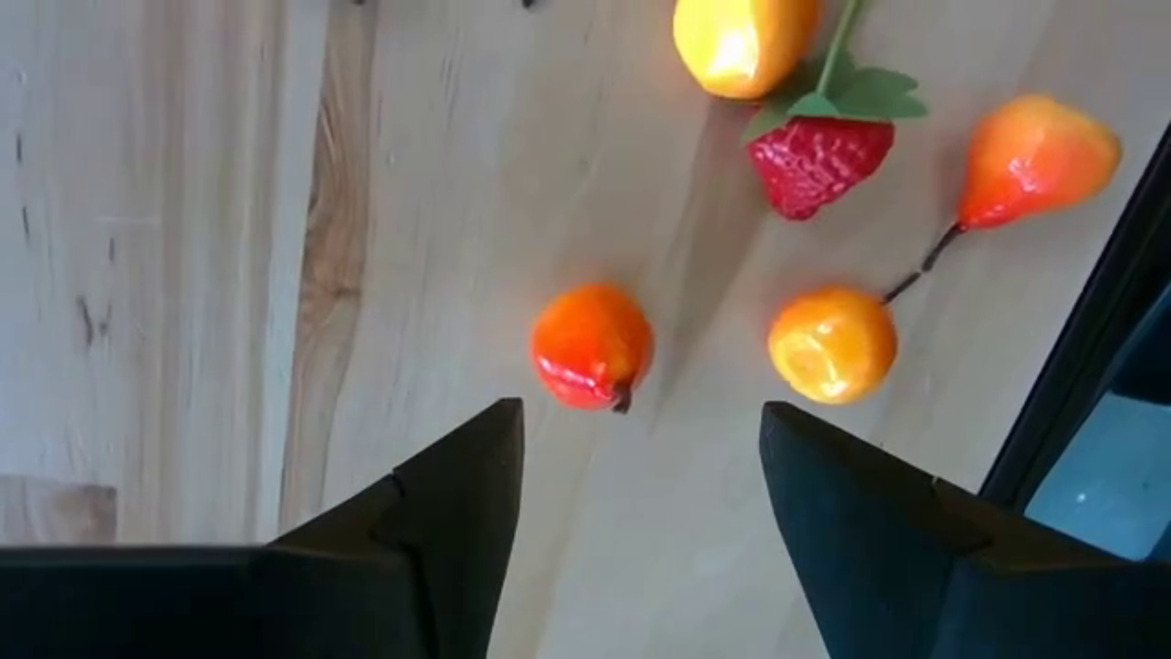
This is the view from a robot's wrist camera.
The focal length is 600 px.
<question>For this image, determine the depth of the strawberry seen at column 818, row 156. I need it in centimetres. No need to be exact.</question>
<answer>13</answer>
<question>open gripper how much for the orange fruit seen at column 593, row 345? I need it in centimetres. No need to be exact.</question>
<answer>3</answer>
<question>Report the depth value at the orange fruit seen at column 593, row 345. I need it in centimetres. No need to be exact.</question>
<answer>14</answer>
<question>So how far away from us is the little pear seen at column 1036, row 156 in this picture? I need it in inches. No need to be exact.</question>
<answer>6</answer>
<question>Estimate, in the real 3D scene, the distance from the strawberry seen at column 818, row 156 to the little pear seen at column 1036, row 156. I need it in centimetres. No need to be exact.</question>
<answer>6</answer>
